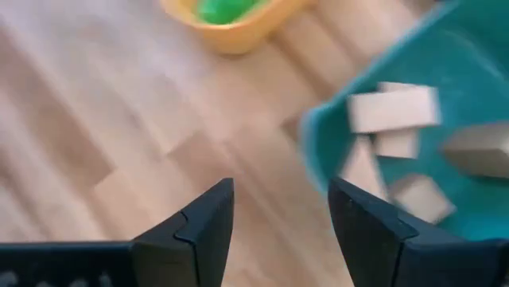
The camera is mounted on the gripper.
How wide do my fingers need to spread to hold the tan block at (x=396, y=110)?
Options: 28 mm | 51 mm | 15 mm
28 mm

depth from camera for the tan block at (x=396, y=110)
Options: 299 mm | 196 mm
196 mm

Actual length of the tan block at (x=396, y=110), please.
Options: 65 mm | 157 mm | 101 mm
65 mm

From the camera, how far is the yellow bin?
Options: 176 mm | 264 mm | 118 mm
176 mm

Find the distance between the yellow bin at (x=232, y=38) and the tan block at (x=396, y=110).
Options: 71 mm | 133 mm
133 mm

